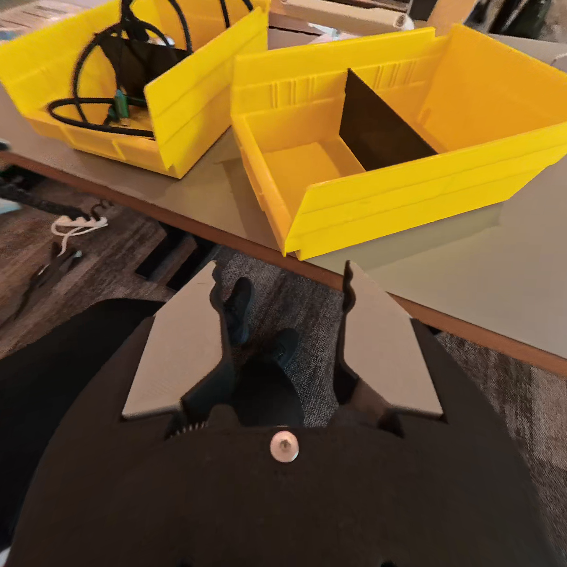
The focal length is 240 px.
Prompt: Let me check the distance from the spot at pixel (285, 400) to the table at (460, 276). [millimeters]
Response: Somewhere around 305 mm.

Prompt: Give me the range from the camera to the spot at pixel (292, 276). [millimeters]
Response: Estimated at 1115 mm.

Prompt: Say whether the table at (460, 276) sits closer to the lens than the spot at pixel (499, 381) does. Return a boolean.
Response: true

